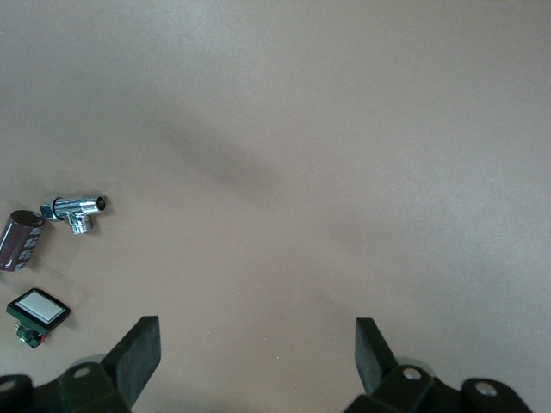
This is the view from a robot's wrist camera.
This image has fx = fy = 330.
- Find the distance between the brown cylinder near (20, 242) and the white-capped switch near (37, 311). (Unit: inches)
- Around 3.1 in.
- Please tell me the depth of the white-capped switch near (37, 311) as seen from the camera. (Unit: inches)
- Around 14.0 in.
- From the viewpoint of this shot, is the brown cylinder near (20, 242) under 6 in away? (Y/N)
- N.
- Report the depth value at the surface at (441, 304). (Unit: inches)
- Around 12.9 in.
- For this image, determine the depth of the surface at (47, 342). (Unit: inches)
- Around 15.4 in.
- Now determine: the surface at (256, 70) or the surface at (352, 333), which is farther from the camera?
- The surface at (352, 333).
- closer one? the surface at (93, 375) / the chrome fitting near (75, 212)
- The surface at (93, 375).
